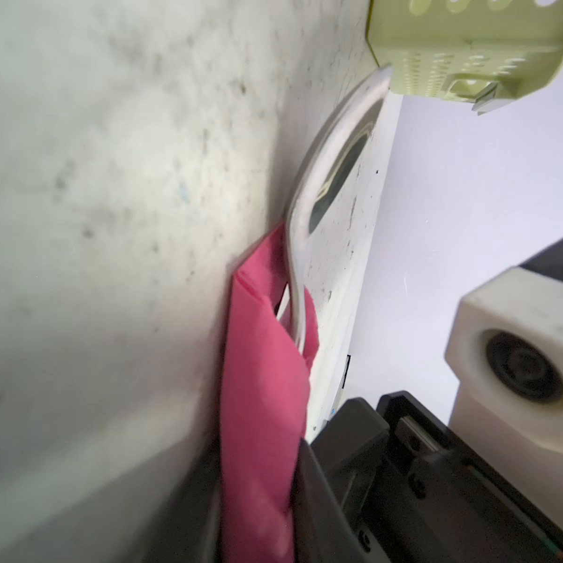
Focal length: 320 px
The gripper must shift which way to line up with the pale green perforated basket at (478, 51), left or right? Right
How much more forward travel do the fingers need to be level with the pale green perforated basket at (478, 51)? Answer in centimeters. About 10.7 centimeters
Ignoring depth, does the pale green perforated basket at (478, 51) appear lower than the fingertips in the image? No
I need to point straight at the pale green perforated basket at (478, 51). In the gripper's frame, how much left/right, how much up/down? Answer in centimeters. 10.1 centimeters to the right and 10.9 centimeters up
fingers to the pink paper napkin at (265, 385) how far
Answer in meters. About 0.034 meters
